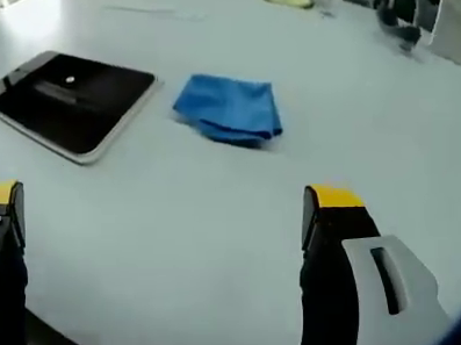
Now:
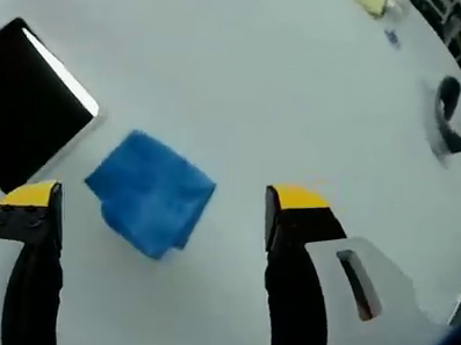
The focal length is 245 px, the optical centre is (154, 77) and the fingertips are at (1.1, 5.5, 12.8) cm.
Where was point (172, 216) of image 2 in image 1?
[257, 106]
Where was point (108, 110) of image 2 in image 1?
[163, 79]
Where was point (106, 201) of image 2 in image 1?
[198, 118]
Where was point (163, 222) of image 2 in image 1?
[253, 110]
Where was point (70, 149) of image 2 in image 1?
[140, 106]
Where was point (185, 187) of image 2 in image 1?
[252, 91]
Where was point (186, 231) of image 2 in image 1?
[274, 113]
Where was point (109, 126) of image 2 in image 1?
[168, 86]
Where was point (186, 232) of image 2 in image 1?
[275, 114]
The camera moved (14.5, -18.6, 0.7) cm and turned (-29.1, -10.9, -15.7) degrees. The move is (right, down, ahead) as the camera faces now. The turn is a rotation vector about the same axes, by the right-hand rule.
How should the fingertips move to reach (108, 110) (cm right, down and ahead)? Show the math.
Same point in image 1: (163, 79)
Lens distortion: small
Without the rotation = (163, 79) rotated by (29.1, 10.9, 15.7) degrees = (234, -47)
Disparity in y = -47 - 110 = -157 px
Pixels from centre = -47 - 77 = -124 px
Depth = (focal length * move down - pixels from centre * move ahead) / disparity = (245 * (-18.6) - (-124) * 0.7) / (-157) = (-4557 - (-86.8)) / (-157) = -4470.2 / (-157) = 28.5 cm
Right of the camera: about -5.4 cm
Down from the camera: about 4.0 cm
From the fingertips = (right, down, depth) - fingertips = (-5.4, 4.0, 28.5) - (1.1, 5.5, 12.8) = (-6.5, -1.5, 15.7) cm
Is that point where the fingertips would close? no
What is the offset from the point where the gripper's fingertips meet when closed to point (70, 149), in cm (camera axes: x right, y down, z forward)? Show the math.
Same point in image 1: (140, 106)
Lens distortion: small
Without the rotation = (140, 106) rotated by (29.1, 10.9, 15.7) degrees = (198, -21)
Disparity in y = -21 - 149 = -170 px
Pixels from centre = -21 - 77 = -98 px
Depth = (focal length * move down - pixels from centre * move ahead) / disparity = (245 * (-18.6) - (-98) * 0.7) / (-170) = (-4557 - (-68.6)) / (-170) = -4488.4 / (-170) = 26.4 cm
Right of the camera: about -9.7 cm
Down from the camera: about 8.4 cm
From the fingertips = (right, down, depth) - fingertips = (-9.7, 8.4, 26.4) - (1.1, 5.5, 12.8) = (-10.8, 2.9, 13.6) cm
Is that point where the fingertips would close? no
